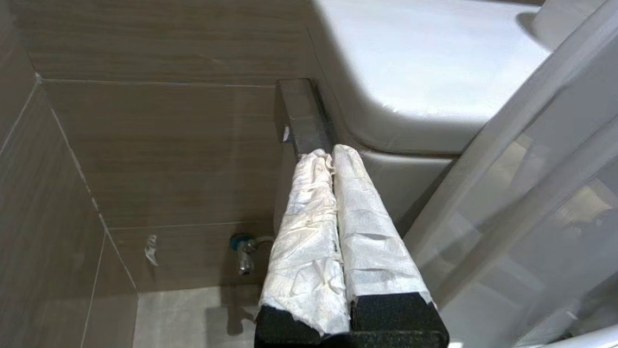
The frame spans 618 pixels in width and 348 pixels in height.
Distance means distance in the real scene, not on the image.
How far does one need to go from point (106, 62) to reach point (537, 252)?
0.438m

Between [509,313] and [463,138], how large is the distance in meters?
0.109

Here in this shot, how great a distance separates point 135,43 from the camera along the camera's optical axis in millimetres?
385

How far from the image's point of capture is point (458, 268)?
188mm

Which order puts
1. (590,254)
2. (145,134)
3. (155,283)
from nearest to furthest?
(590,254) → (145,134) → (155,283)

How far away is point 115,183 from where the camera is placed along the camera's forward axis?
542mm

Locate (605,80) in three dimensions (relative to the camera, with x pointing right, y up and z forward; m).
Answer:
(0.111, 0.035, 0.137)

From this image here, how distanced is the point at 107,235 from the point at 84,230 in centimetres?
11.9

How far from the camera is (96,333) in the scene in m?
0.547

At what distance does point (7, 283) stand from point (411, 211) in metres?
0.369

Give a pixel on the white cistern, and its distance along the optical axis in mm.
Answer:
(425, 70), 218 mm

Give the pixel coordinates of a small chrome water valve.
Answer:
(245, 253)

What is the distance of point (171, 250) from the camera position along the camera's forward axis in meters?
0.716

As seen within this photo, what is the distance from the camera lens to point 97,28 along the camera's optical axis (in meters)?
0.362

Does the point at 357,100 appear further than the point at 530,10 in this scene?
No

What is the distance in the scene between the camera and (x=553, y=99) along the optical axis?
0.484 feet

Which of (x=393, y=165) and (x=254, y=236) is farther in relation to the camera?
(x=254, y=236)

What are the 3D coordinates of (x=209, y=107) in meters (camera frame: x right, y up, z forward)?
(-0.134, 0.089, 0.472)

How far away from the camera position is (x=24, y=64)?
359 millimetres
